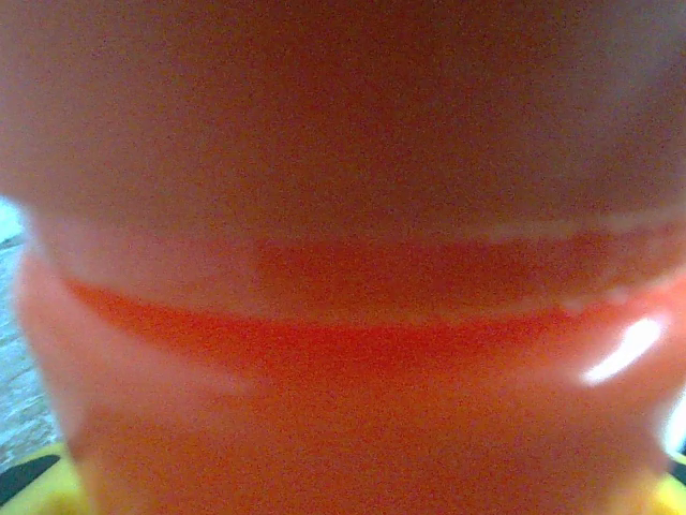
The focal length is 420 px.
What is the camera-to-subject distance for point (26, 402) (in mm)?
329

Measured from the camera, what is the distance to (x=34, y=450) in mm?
296

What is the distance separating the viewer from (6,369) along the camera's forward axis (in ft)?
1.17

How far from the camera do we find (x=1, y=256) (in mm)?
502

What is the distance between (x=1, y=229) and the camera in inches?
21.01
